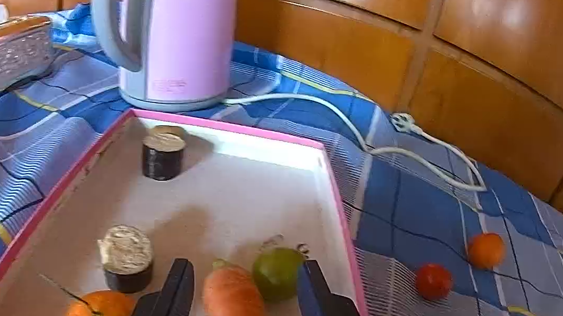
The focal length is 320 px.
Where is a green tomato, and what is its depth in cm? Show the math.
Pixel: (274, 268)
Edges: (268, 302), (283, 247)
Size in pixels = √((283 - 268)² + (302 - 247)²) = 57 px
Physical size ≈ 3.2 cm
Distance = focal length · physical size / size in pixels = 320 · 3.2 / 57 = 18.0 cm
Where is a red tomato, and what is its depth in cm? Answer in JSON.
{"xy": [434, 282], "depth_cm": 19.9}
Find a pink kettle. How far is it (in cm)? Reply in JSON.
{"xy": [172, 41], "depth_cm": 31.4}
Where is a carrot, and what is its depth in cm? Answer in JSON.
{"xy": [233, 303], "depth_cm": 14.0}
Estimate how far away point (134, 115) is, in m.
0.288
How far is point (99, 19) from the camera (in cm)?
25.4
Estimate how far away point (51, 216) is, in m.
0.176
